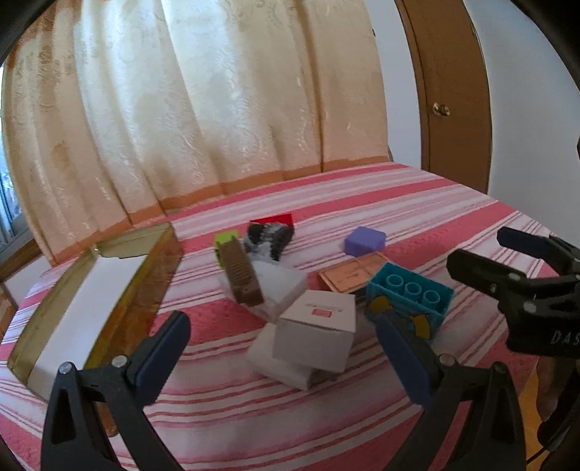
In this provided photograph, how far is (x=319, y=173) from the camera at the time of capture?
0.58 meters

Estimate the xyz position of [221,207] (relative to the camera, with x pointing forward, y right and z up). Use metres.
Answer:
(0.466, -0.148, 0.062)

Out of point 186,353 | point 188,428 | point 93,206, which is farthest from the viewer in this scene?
point 93,206

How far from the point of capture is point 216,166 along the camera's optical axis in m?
0.49

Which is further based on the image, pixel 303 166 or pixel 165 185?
pixel 303 166

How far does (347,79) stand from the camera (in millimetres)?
470

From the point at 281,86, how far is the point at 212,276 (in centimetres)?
45.5

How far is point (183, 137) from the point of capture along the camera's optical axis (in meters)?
0.41

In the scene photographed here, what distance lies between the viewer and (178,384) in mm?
131

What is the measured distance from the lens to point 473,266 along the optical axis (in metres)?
0.09

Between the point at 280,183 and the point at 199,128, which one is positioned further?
the point at 280,183

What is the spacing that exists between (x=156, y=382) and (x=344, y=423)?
4.36 inches

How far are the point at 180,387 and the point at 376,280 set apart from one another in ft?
0.57

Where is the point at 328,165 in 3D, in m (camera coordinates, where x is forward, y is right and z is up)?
(0.583, 0.105, 0.190)

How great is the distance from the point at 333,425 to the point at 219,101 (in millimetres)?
555

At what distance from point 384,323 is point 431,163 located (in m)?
0.96

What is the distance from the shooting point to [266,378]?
0.14 meters

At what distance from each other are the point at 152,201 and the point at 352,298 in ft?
1.61

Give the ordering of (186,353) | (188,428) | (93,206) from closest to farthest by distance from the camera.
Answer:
(188,428) → (186,353) → (93,206)

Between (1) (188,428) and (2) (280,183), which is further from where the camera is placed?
(2) (280,183)

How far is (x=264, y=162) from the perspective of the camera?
522 mm

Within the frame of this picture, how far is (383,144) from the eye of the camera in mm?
613

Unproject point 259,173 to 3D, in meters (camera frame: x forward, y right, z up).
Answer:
(0.533, -0.073, 0.152)
